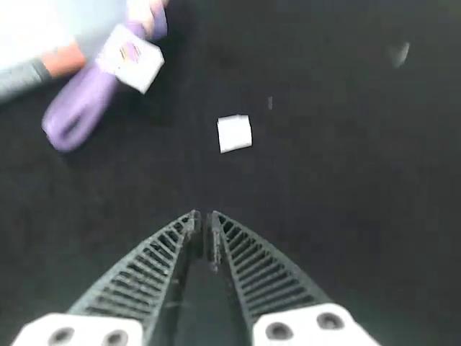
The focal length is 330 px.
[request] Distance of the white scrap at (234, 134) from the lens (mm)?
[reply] Looks like 220 mm.
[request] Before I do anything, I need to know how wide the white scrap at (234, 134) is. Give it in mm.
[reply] That'd be about 23 mm.
